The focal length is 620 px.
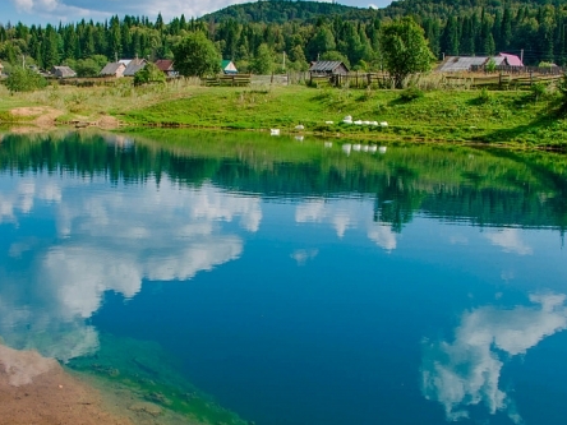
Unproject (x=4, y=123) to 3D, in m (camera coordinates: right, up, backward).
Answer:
(-28.06, 9.01, -60.30)

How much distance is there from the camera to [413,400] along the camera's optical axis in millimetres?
11076

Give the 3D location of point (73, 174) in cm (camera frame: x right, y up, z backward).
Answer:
(-1167, 213, -3371)

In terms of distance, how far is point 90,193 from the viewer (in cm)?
2858

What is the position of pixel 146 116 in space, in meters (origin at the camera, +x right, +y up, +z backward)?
(-14.54, 10.16, -64.92)

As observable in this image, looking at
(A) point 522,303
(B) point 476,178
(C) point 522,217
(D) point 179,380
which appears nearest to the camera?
(D) point 179,380

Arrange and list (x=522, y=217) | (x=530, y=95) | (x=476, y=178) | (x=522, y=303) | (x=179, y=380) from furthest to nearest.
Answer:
1. (x=530, y=95)
2. (x=476, y=178)
3. (x=522, y=217)
4. (x=522, y=303)
5. (x=179, y=380)

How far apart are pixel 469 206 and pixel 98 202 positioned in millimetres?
16224

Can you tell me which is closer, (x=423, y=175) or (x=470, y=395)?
(x=470, y=395)

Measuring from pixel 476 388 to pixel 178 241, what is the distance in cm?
1138

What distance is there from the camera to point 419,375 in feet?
39.3

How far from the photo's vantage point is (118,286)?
52.5 feet

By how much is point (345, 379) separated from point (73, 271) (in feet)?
29.1

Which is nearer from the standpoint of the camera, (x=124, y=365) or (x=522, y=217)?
(x=124, y=365)

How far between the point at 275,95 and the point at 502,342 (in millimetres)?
55667

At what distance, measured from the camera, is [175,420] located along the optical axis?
9.79 meters

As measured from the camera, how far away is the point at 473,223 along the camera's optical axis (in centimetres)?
2509

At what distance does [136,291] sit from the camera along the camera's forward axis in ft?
51.6

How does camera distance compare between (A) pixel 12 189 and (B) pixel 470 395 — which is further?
(A) pixel 12 189

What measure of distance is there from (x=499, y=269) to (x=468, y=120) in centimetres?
3937

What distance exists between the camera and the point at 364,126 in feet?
187

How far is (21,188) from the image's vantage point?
29.1 metres

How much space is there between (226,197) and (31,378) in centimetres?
1842
